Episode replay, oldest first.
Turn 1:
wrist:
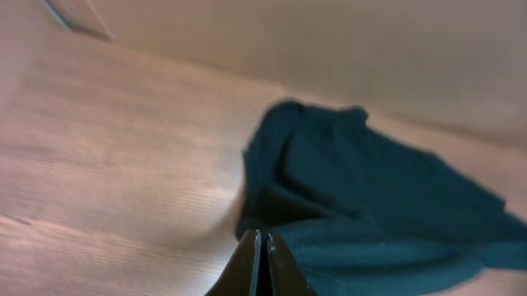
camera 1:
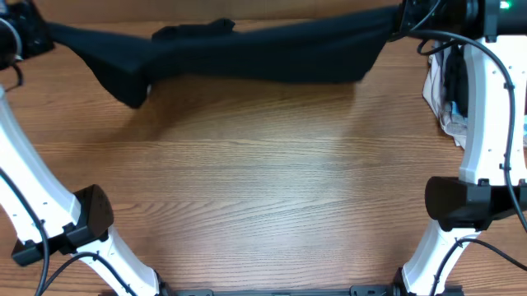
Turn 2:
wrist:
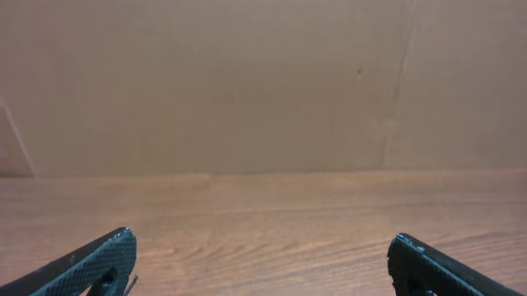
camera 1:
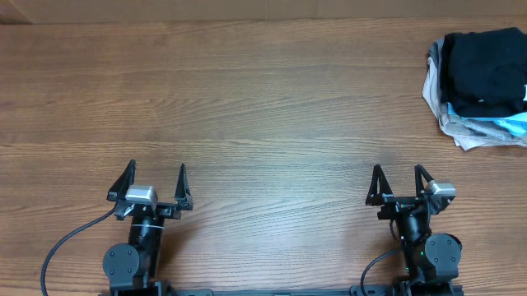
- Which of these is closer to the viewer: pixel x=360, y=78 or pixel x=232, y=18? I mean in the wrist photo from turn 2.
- Pixel x=232, y=18
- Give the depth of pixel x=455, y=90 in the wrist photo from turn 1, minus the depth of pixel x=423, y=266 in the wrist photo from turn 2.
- 42.2 cm
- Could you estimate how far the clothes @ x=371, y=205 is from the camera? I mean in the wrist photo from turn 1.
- 52.0 cm
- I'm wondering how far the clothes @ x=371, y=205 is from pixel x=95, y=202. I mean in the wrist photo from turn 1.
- 50.4 cm
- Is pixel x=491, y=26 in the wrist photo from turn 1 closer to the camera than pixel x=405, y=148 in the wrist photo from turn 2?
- Yep
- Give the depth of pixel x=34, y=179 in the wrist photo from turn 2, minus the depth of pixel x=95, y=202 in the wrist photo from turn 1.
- 12.9 cm
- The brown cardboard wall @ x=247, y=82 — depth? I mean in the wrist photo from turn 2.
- 55.3 cm
